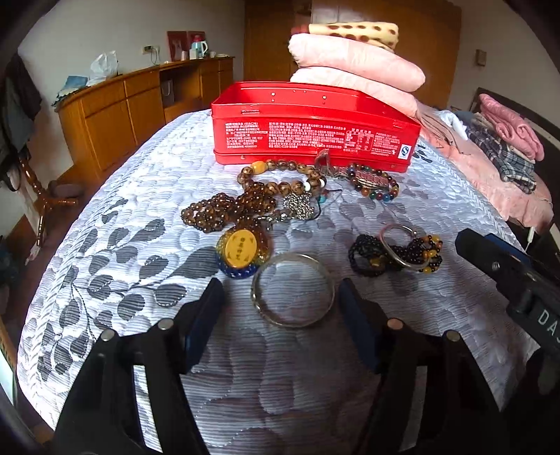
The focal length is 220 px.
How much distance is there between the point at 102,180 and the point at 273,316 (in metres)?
1.600

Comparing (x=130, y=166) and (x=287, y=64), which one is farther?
(x=287, y=64)

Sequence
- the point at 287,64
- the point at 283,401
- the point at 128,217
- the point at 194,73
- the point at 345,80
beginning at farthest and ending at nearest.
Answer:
the point at 287,64
the point at 194,73
the point at 345,80
the point at 128,217
the point at 283,401

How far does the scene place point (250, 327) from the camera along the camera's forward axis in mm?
104

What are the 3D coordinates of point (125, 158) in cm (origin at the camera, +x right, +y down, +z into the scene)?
(-114.3, -52.4, 120.9)

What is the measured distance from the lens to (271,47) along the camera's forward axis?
9.061ft

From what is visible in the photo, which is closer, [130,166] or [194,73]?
[130,166]

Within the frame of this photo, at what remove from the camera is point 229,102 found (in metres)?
0.261

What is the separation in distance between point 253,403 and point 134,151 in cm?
176.6

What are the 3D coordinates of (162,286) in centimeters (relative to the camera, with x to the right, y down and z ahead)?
(-7.3, 3.5, 11.5)

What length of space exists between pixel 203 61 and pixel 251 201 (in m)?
2.400

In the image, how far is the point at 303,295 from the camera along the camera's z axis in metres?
0.119

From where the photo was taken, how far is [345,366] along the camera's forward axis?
0.090 meters

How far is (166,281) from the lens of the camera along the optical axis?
0.118 metres

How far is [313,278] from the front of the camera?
0.421ft

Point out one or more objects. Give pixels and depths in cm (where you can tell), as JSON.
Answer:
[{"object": "open red tin box", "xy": [315, 126], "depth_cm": 19.6}, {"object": "grey-and-white leaf-patterned mattress", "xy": [116, 217], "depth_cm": 15.6}, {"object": "silver ring", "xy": [399, 245]}, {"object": "multicoloured bead bracelet", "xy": [376, 182]}, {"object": "yellow disc pendant", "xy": [242, 247], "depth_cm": 13.3}, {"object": "clear bangle", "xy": [292, 289]}]

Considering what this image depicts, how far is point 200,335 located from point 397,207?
0.194m

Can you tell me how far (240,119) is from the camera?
18.6 cm
